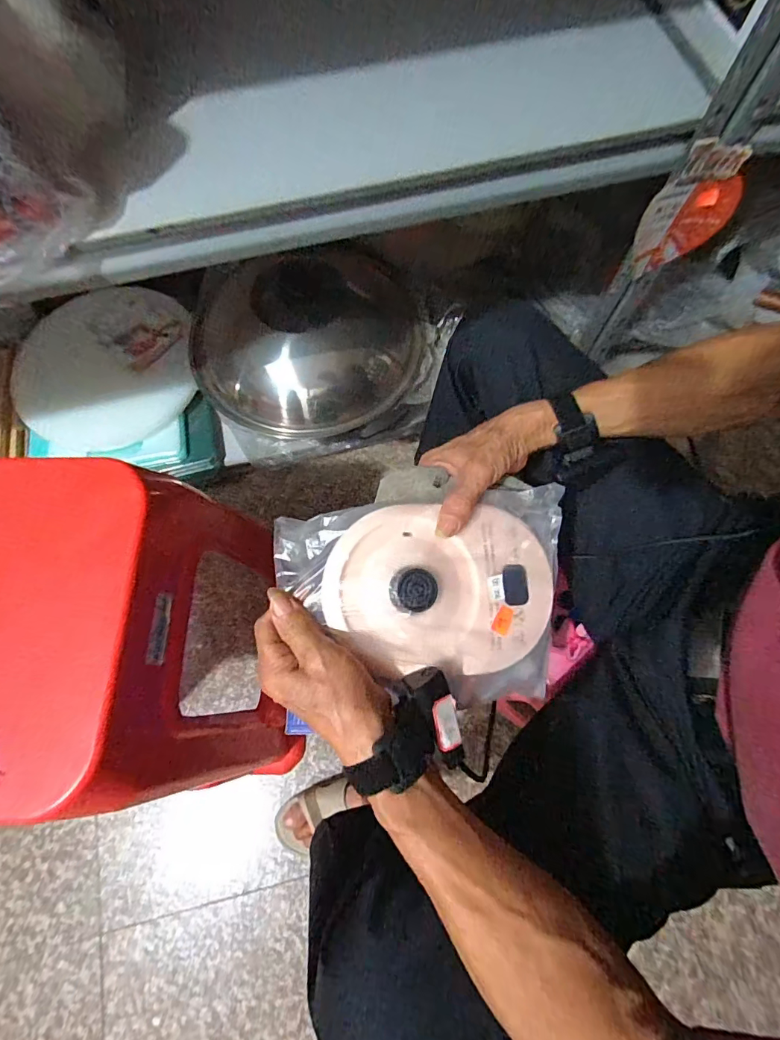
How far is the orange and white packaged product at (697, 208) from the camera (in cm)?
56.6
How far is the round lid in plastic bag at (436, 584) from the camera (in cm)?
38.5
